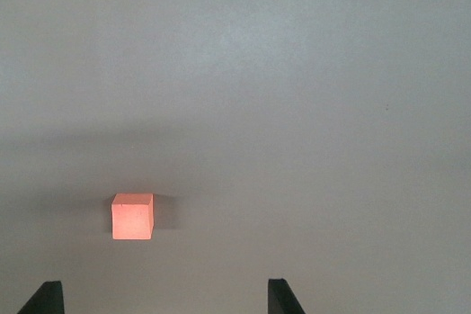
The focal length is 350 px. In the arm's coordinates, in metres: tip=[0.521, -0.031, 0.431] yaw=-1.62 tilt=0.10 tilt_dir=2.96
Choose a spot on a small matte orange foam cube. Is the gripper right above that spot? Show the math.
Small matte orange foam cube: pixel (131, 209)
Where the gripper would land: (183, 139)
Error right in the picture ≈ -0.084 m
Error up in the picture ≈ -0.103 m
Picture right, in the arm's axes = (cos(yaw), sin(yaw)) = (cos(-1.62), sin(-1.62)) = (-0.049, -0.999)
Picture up, in the arm's axes = (-sin(yaw), cos(yaw)) = (0.999, -0.049)
Move = error right * picture right + error up * picture up = -0.084 * (-0.049, -0.999) + (-0.103) * (0.999, -0.049) = (-0.099, 0.089) m
Goal = tip + move = (0.521, -0.031) + (-0.099, 0.089) = (0.422, 0.058) m
Distance to move = sqrt((-0.099)^2 + 0.089^2) = 0.133 m
Lined up (within 0.02 m)? 0.133 >= 0.02, so no
